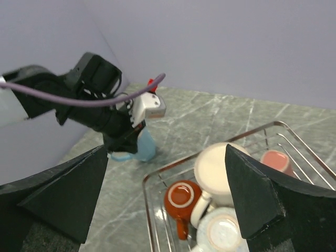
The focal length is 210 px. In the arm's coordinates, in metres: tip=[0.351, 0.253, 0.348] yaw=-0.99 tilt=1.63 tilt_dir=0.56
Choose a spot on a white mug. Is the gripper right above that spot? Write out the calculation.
White mug: at (223, 231)
Where the gripper would land: (219, 237)
Gap right in the image: about 0.007 m
Gap up in the image: about 0.007 m
Image right, in the arm's axes = (cos(yaw), sin(yaw)) = (cos(-0.99), sin(-0.99)) = (0.549, -0.836)
Image up, in the arm's axes = (-sin(yaw), cos(yaw)) = (0.836, 0.549)
Move = gap right * image right + gap up * image up = 0.007 * (0.549, -0.836) + 0.007 * (0.836, 0.549) = (0.010, -0.002) m
Target = tip + move = (0.351, 0.253) + (0.010, -0.002) = (0.361, 0.251) m
Length of the move = sqrt(0.010^2 + (-0.002)^2) = 0.010 m
Lined up (within 0.02 m)? 0.010 < 0.02, so yes
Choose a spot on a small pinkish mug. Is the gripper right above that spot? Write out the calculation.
Small pinkish mug: at (277, 160)
Where the gripper would land: (219, 237)
Gap right in the image: about 0.115 m
Gap up in the image: about 0.109 m
Image right, in the arm's axes = (cos(yaw), sin(yaw)) = (cos(-0.99), sin(-0.99)) = (0.549, -0.836)
Image up, in the arm's axes = (-sin(yaw), cos(yaw)) = (0.836, 0.549)
Move = gap right * image right + gap up * image up = 0.115 * (0.549, -0.836) + 0.109 * (0.836, 0.549) = (0.154, -0.036) m
Target = tip + move = (0.351, 0.253) + (0.154, -0.036) = (0.505, 0.217) m
Length of the move = sqrt(0.154^2 + (-0.036)^2) = 0.158 m
Lined up (within 0.02 m)? 0.158 >= 0.02, so no
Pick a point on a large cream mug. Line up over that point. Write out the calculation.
Large cream mug: at (218, 167)
Where the gripper would land: (219, 237)
Gap right in the image: about 0.016 m
Gap up in the image: about 0.103 m
Image right, in the arm's axes = (cos(yaw), sin(yaw)) = (cos(-0.99), sin(-0.99)) = (0.549, -0.836)
Image up, in the arm's axes = (-sin(yaw), cos(yaw)) = (0.836, 0.549)
Move = gap right * image right + gap up * image up = 0.016 * (0.549, -0.836) + 0.103 * (0.836, 0.549) = (0.095, 0.043) m
Target = tip + move = (0.351, 0.253) + (0.095, 0.043) = (0.446, 0.296) m
Length of the move = sqrt(0.095^2 + 0.043^2) = 0.104 m
Lined up to begin with (within 0.02 m)? 0.104 >= 0.02, so no
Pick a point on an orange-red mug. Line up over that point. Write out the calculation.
Orange-red mug: at (180, 194)
Where the gripper would land: (219, 237)
Gap right in the image: about -0.067 m
Gap up in the image: about 0.089 m
Image right, in the arm's axes = (cos(yaw), sin(yaw)) = (cos(-0.99), sin(-0.99)) = (0.549, -0.836)
Image up, in the arm's axes = (-sin(yaw), cos(yaw)) = (0.836, 0.549)
Move = gap right * image right + gap up * image up = -0.067 * (0.549, -0.836) + 0.089 * (0.836, 0.549) = (0.038, 0.105) m
Target = tip + move = (0.351, 0.253) + (0.038, 0.105) = (0.389, 0.358) m
Length of the move = sqrt(0.038^2 + 0.105^2) = 0.112 m
Lined up to begin with (within 0.02 m)? 0.112 >= 0.02, so no
